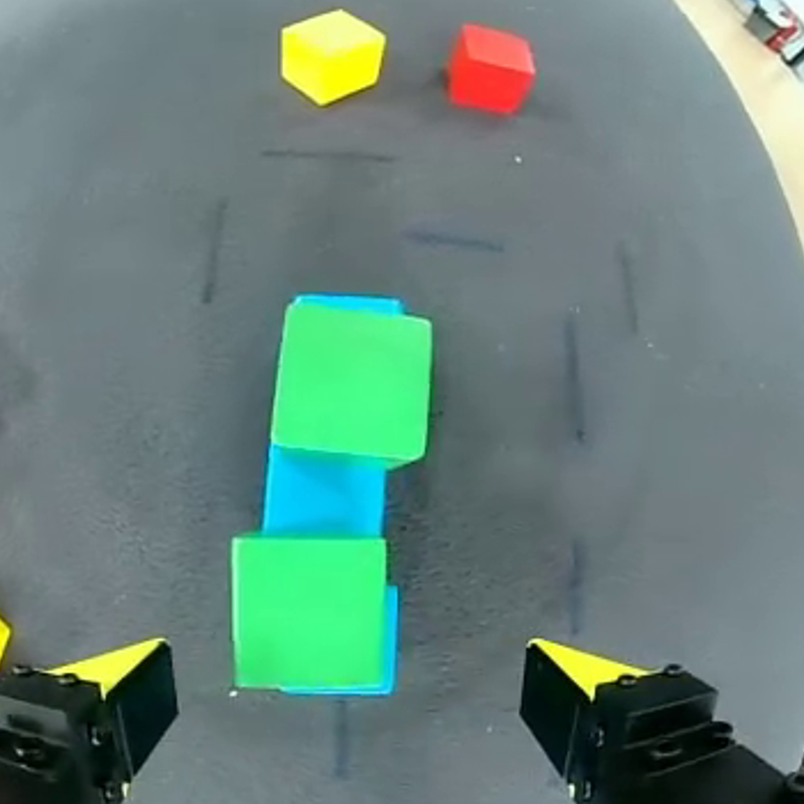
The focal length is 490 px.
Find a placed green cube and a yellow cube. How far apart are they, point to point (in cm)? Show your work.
Placed green cube: pixel (354, 377), depth: about 9.4 cm
Yellow cube: pixel (329, 79), depth: about 14.4 cm
Difference across the image: about 13.9 cm
Depth difference = 14.4 - 9.4 = 5.0 cm
Straight-line distance = sqrt(difference across the image^2 + depth difference^2) = sqrt(13.9^2 + 5.0^2) = 14.8 cm
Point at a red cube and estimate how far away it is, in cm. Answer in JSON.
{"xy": [492, 70], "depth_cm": 14.4}
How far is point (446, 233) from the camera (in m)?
0.159
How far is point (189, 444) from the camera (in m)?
0.144
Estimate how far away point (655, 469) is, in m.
0.162
